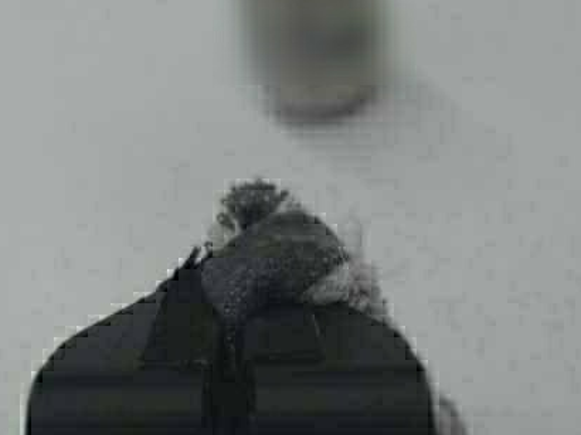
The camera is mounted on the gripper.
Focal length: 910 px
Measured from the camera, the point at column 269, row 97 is 0.55 m away.
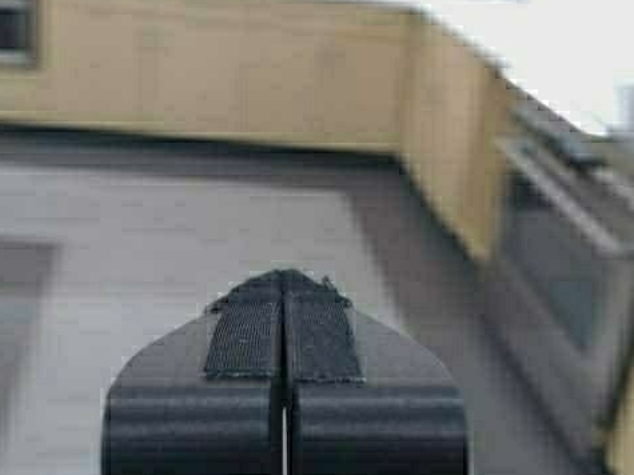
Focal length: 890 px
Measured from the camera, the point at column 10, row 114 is 3.87 m away.
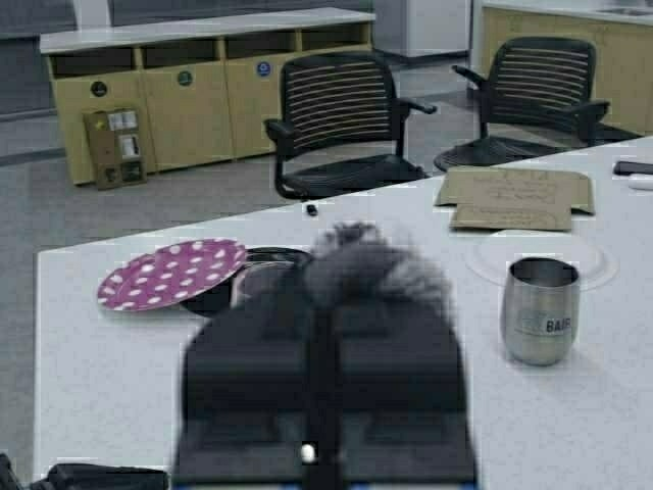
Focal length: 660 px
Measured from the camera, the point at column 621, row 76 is 4.38 m away.
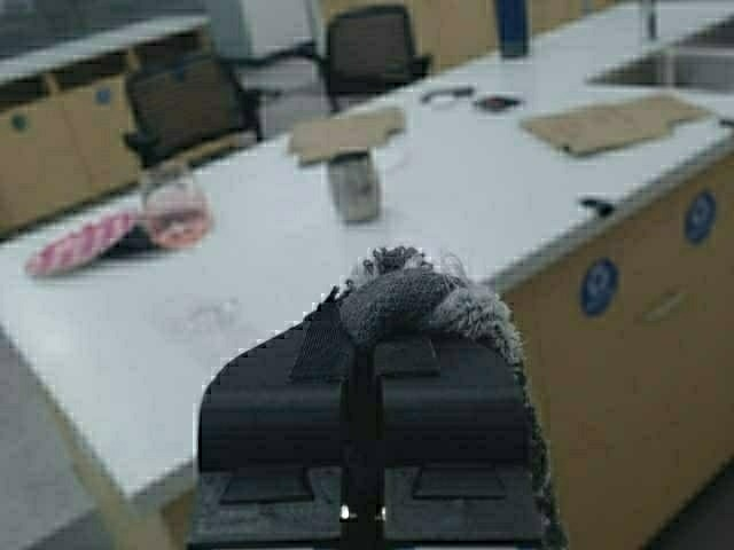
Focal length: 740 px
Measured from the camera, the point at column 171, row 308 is 1.05 m away.
